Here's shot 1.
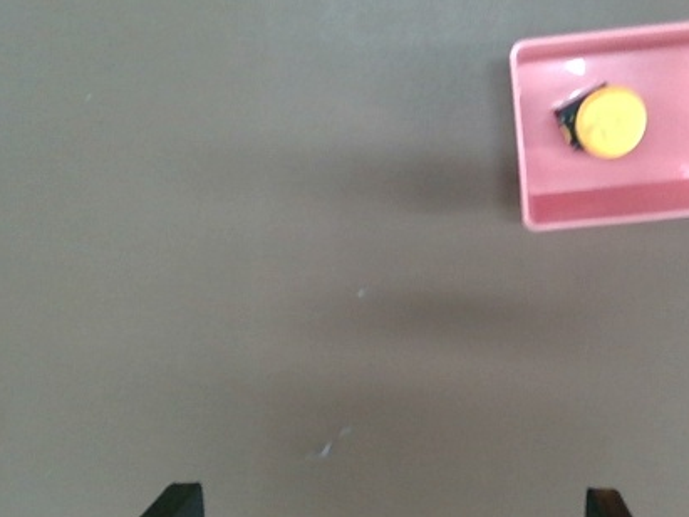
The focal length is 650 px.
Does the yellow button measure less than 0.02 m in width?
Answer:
no
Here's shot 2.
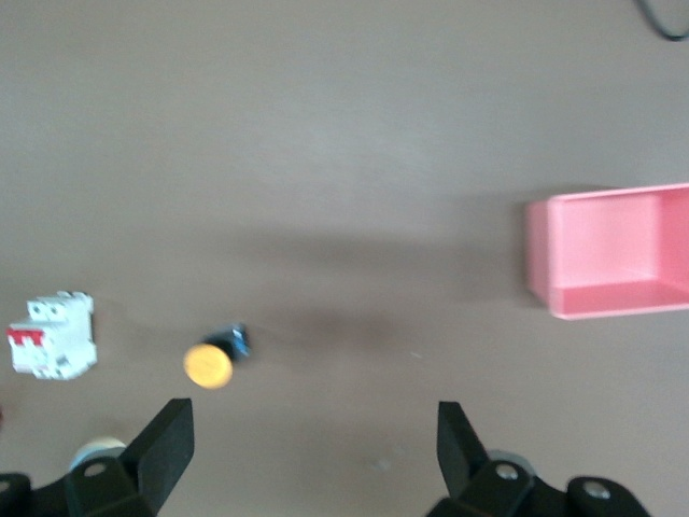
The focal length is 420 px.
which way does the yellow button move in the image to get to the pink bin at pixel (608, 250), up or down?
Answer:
up
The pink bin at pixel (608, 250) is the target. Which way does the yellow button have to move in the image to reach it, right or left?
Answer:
right
